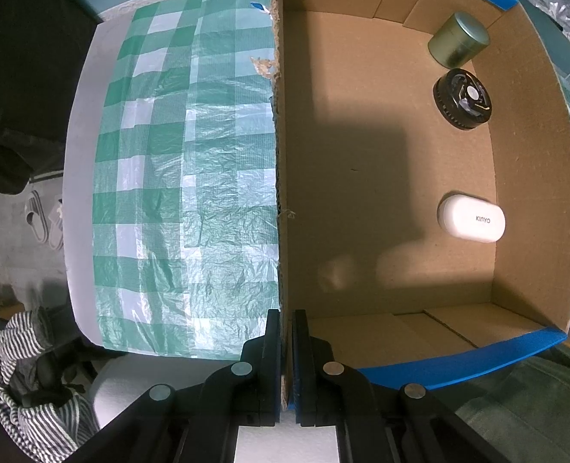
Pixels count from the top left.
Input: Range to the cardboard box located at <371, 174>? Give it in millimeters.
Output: 200 mm.
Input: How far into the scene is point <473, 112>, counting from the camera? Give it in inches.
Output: 6.8 in.
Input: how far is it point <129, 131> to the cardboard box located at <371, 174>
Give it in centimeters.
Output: 21.4 cm.
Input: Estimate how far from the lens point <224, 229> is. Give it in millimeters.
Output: 202 mm.
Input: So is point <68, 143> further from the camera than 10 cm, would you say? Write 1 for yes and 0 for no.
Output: 1
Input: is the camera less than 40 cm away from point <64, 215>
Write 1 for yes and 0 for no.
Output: 1
